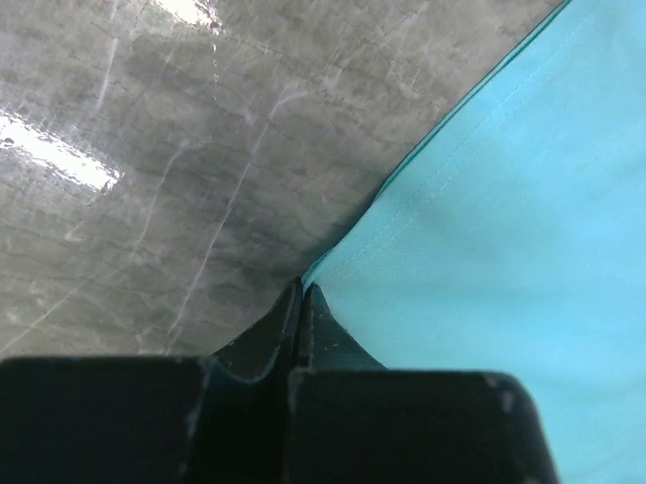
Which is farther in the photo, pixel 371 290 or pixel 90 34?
pixel 371 290

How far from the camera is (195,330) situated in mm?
150

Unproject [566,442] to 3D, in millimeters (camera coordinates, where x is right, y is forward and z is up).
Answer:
(166, 264, -134)

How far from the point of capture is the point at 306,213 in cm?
14.7

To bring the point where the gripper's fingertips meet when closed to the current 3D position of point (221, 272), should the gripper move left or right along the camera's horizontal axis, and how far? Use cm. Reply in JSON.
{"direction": "left", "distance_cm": 3.1}

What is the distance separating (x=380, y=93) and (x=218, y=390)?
123 millimetres

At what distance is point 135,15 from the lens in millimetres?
107

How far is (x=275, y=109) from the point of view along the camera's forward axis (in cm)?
12.9

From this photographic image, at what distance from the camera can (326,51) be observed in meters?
0.127

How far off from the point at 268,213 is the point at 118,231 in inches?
1.95

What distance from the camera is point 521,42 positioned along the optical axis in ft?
0.486

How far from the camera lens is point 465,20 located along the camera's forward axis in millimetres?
138

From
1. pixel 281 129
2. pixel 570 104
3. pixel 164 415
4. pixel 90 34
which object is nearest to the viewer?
pixel 164 415

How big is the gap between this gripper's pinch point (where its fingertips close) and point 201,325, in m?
0.042

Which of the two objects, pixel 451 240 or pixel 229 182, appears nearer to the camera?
pixel 229 182

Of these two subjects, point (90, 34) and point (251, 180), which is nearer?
point (90, 34)

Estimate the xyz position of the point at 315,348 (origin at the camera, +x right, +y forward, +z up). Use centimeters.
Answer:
(-0.1, 8.5, -2.2)

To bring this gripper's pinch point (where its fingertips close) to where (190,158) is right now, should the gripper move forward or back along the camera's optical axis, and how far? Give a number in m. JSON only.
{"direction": "back", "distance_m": 0.023}

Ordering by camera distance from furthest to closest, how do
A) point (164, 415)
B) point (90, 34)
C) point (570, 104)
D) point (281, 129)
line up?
point (570, 104), point (281, 129), point (90, 34), point (164, 415)

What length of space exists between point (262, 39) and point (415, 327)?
5.24 inches

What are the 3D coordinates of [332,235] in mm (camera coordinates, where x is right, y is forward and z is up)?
(4, 154, 4)

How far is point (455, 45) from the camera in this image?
14.0 centimetres

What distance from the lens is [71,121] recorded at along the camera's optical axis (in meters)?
0.112

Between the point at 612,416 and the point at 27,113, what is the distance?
0.362 m

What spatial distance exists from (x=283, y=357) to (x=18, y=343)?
0.106m

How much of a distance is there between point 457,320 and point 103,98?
168 mm

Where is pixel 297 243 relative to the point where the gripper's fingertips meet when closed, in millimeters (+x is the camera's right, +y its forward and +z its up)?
(-3, 1, 18)
